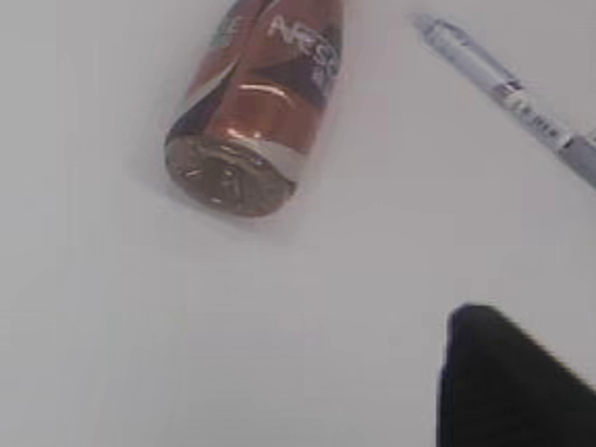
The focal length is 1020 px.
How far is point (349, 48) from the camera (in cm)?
49.5
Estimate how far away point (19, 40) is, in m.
0.476
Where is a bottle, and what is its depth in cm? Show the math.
Location: (256, 102)
Edges: (220, 26), (335, 79)
Apparent size = sqrt((335 - 220)**2 + (79 - 26)**2) = 127 px
Actual size ~ 5.4 cm
Depth = focal length * actual size / apparent size = 1020 * 5.4 / 127 = 43.4 cm
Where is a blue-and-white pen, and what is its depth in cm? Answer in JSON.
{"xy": [468, 57], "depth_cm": 49.2}
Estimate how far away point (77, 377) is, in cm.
40.7
